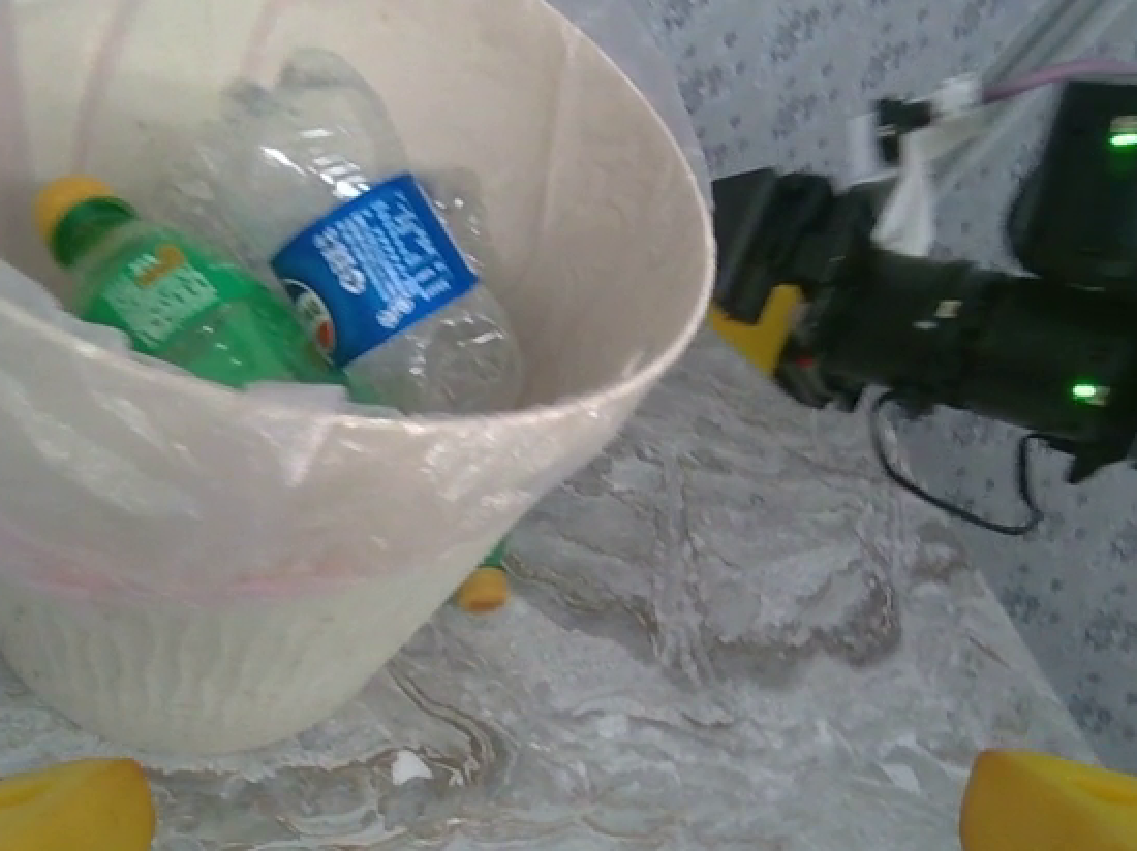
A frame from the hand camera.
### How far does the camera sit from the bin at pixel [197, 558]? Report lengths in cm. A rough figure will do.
18 cm.

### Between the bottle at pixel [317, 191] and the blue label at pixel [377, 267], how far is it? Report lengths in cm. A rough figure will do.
Just about 3 cm.

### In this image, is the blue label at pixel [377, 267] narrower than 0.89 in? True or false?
false

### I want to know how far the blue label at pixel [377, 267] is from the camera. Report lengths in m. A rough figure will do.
Depth: 0.24 m.

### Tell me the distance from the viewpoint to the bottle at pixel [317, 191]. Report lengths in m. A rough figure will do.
The camera is 0.24 m from the bottle at pixel [317, 191].

